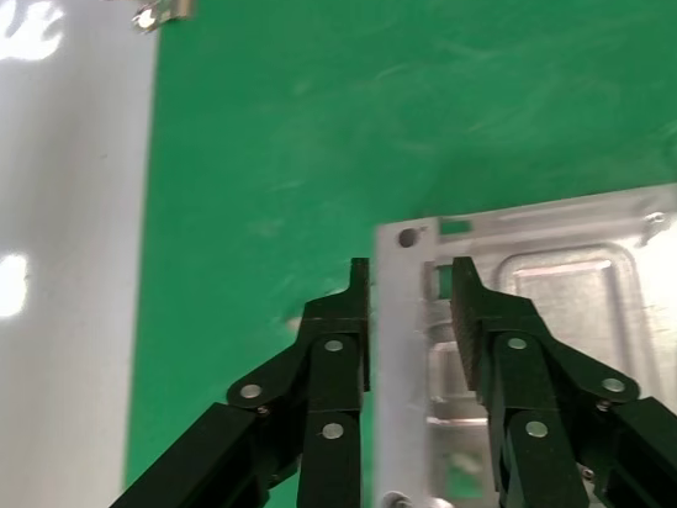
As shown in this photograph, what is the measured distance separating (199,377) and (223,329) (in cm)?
2.2

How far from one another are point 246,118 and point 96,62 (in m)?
0.269

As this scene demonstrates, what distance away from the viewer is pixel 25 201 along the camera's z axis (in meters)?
0.440

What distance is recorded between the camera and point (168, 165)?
0.274 metres

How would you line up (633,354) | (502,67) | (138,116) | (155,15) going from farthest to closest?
(138,116)
(155,15)
(502,67)
(633,354)

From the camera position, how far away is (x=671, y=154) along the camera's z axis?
0.193m

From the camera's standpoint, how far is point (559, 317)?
18.6 centimetres

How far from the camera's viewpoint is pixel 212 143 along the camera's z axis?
0.269 m

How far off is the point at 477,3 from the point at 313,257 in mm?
139

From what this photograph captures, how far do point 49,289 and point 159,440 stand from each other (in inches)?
9.13

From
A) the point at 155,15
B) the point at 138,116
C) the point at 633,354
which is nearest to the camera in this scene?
the point at 633,354

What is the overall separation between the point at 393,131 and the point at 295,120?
50 millimetres

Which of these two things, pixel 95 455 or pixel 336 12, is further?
pixel 95 455

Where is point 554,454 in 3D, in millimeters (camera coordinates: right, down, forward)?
(36, 33, 86)

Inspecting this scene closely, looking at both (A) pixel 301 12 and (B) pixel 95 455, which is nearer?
(A) pixel 301 12

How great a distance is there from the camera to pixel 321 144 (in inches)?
9.73

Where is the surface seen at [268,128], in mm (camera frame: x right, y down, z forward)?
(-33, -60, 260)

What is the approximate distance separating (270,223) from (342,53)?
0.090 metres

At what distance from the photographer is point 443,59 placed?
240 mm

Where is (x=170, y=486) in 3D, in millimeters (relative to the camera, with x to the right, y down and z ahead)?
(-26, 37, 86)

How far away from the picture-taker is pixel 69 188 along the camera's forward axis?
1.402 ft

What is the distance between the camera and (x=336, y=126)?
248 mm

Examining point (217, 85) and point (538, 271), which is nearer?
point (538, 271)
